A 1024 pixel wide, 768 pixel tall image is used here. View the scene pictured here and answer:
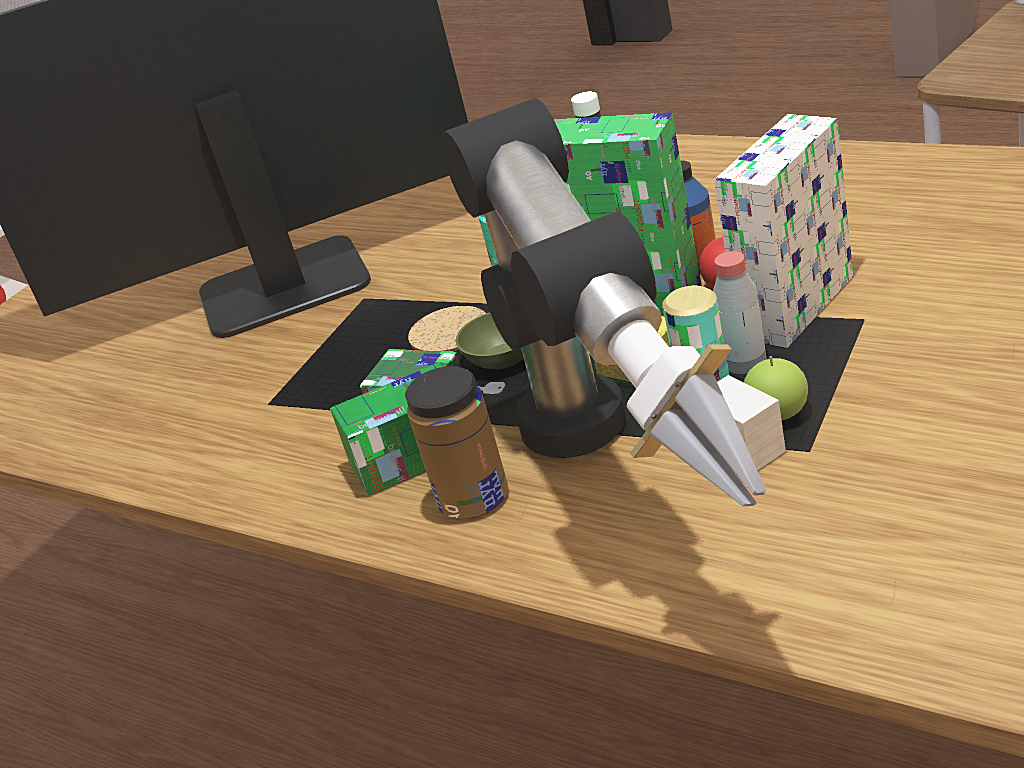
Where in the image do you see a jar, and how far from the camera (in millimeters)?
(456,442), 1299 millimeters

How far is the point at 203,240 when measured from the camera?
5.880ft

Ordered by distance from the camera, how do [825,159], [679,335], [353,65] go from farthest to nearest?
[353,65], [825,159], [679,335]

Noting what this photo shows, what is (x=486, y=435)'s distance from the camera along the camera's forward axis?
1.319 m

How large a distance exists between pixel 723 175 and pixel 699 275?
0.216 m

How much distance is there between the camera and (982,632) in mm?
1090

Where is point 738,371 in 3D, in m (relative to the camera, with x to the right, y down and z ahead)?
(0.239, -0.013, 1.454)

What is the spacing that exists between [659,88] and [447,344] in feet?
7.763

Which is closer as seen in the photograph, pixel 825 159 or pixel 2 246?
pixel 825 159

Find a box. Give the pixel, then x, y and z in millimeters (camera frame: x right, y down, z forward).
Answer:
[789,222], at (286, -167, 1423)

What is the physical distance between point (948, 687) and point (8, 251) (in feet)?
11.104

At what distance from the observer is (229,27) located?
1.676 m

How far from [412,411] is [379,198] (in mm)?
613

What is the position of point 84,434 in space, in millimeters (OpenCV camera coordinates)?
(-514, 61, 1658)

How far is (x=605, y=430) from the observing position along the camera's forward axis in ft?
4.565

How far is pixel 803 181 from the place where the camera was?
142.9 cm

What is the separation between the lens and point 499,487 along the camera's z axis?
1.350 m

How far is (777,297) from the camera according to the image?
1.443 meters

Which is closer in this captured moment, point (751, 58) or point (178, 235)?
point (178, 235)
